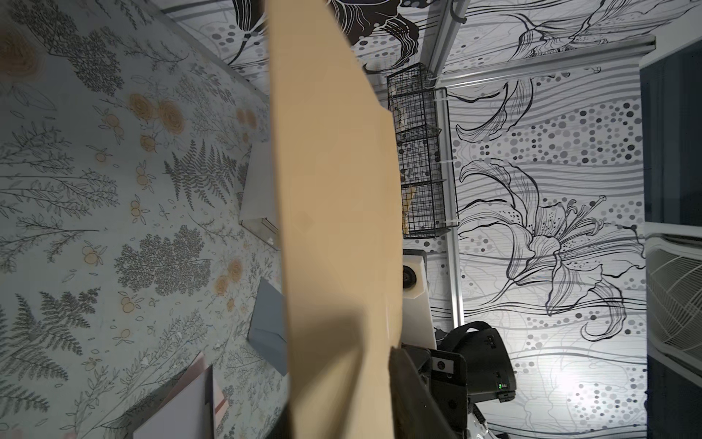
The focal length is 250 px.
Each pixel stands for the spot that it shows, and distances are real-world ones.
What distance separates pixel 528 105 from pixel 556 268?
1.384 feet

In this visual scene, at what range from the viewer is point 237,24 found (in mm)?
405

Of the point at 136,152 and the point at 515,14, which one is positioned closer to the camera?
the point at 136,152

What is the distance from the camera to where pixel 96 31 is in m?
0.253

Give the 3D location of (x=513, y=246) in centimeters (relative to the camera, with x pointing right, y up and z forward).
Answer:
(44.2, -6.7, 68.9)

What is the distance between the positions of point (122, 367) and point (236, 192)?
28.3 centimetres

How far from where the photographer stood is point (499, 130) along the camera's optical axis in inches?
26.52

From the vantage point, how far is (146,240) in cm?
28.4

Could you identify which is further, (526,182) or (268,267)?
(526,182)

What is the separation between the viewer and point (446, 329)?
2.387ft

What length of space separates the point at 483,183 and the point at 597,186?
282 mm

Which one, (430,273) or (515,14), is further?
(430,273)

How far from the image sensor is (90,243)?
0.232 metres

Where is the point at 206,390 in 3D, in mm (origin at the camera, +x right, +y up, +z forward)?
(-199, -211, 329)

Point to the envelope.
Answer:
(334, 190)

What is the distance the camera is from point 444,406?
2.60 inches

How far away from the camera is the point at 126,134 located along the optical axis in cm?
27.3

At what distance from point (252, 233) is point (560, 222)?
0.779 metres
